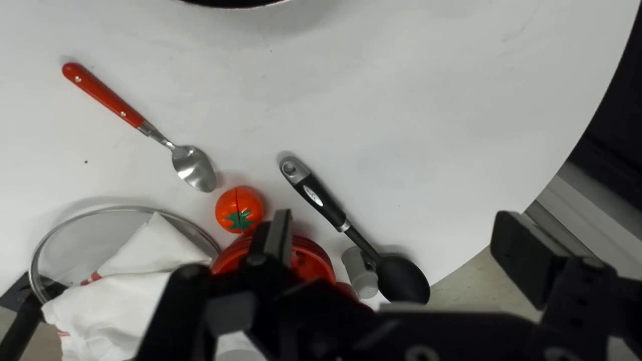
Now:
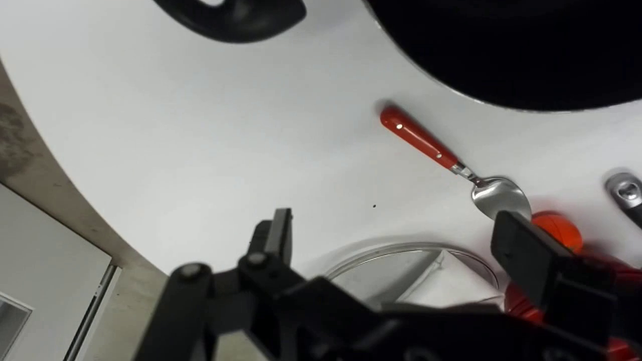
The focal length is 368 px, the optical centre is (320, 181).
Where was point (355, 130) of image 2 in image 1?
[44, 82]
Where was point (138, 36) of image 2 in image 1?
out of view
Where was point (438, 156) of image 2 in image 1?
[123, 114]
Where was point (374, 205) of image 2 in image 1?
[87, 161]
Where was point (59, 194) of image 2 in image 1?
out of view
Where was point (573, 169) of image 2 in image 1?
[252, 148]
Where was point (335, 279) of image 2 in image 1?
[63, 239]
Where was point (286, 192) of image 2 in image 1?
out of view
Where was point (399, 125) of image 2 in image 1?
[78, 77]
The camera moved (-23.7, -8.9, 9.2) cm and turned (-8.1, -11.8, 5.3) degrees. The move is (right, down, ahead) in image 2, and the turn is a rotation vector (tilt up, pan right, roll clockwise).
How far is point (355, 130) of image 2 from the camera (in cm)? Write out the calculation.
In image 1: (44, 82)
Lens distortion: small
With the camera's turn undone = (44, 82) rotated by (8.1, 11.8, -5.3) degrees = (130, 61)
Disparity in x = 130 − 355 = -225 px
Pixels from centre = 130 − 320 = -190 px
Depth = (focal length × move right − pixels from centre × move ahead) / disparity = (368 × (-23.7) − (-190) × 9.2) / (-225) = (-8721.6 − (-1748)) / (-225) = -6973.6 / (-225) = 31.0 cm
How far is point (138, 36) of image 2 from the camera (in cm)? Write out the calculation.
In image 1: out of view, so can't triangulate
Depth by eye ≈ 25.0 cm
